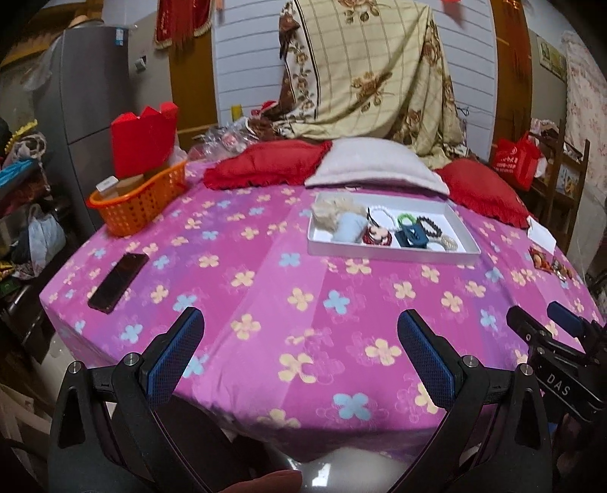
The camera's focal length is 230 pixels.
> Could you estimate how far the spot at pixel 395,127 is from the camera?
The picture puts the spot at pixel 395,127 at a depth of 39.5 inches.
> I want to know how far the spot at pixel 409,255 is from the camera.
The z-distance from the camera to the spot at pixel 409,255 is 14.9 inches.
> If I drew a straight line from the spot at pixel 409,255 to the spot at pixel 203,101, how long would it be?
The spot at pixel 409,255 and the spot at pixel 203,101 sit about 56.9 inches from each other.
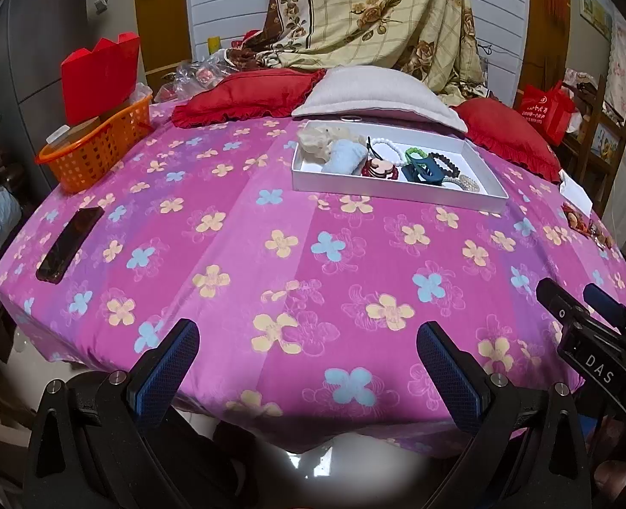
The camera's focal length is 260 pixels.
> Could you estimate how far the spot at pixel 209,138 is from the camera?
The picture puts the spot at pixel 209,138 at a depth of 19.8 inches.
> I want to know how far the spot at pixel 255,64 is from the camera.
The z-distance from the camera to the spot at pixel 255,64 is 32.4 inches.
> If I drew a straight line from the spot at pixel 209,138 to the spot at pixel 255,64, how long would it be?
The spot at pixel 209,138 and the spot at pixel 255,64 sit about 23.3 inches from each other.
